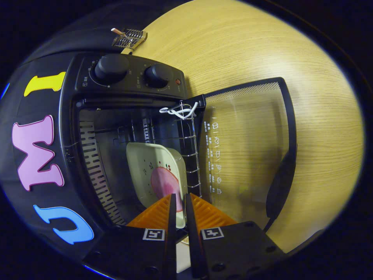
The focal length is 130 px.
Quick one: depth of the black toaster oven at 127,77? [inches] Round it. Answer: 4 in.
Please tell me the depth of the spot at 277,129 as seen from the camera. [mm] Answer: 147 mm.
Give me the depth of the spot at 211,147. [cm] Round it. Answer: 21 cm.
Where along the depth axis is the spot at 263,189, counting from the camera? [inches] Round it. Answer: 7 in.
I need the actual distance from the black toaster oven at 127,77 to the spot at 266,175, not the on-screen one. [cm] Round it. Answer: 24 cm.
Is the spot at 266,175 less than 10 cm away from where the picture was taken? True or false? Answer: False.
